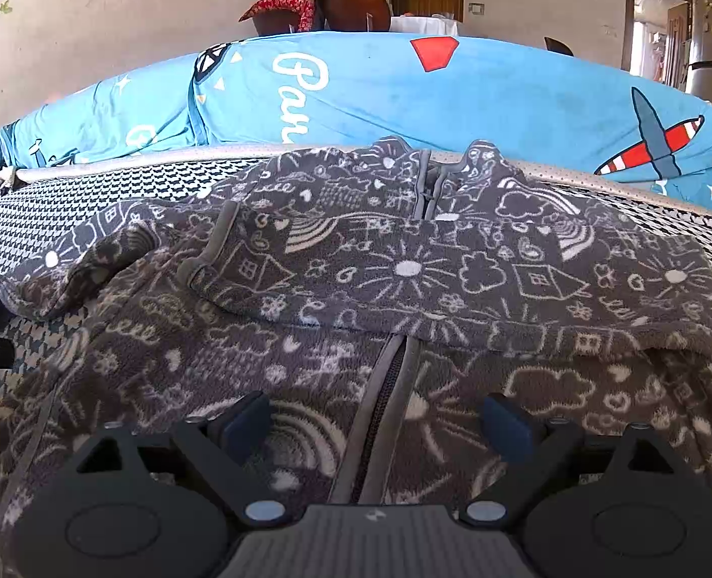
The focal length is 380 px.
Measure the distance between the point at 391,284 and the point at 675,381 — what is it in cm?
16.3

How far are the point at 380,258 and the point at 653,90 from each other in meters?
0.442

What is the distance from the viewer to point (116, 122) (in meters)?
0.512

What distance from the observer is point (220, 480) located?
0.061 m

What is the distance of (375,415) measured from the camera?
13.0 centimetres

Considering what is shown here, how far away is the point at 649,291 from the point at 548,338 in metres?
0.098

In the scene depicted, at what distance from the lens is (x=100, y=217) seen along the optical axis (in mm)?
283

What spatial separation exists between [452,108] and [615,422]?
38.7 cm

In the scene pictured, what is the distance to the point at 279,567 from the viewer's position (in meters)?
0.041

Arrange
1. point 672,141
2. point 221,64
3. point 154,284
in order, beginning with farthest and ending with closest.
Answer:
point 221,64, point 672,141, point 154,284

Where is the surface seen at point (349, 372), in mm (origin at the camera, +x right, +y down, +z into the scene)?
(-3, 35, 153)

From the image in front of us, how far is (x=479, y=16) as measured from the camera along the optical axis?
2998 mm

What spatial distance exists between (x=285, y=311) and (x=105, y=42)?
1.643 metres

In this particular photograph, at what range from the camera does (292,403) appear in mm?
145

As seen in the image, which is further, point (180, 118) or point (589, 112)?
point (180, 118)

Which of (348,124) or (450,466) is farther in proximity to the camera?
(348,124)

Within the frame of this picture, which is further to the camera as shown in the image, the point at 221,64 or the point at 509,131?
the point at 221,64

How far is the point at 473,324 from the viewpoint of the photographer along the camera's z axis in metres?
0.168

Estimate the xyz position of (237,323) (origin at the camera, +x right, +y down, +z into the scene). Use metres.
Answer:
(-0.063, 0.018, 0.192)

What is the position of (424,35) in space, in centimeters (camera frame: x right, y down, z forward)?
(8.1, -32.3, 39.1)

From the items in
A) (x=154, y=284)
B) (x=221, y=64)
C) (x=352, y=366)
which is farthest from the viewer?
(x=221, y=64)

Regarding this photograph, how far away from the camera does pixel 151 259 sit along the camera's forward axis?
22.2cm

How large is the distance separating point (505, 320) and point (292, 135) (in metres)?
0.386
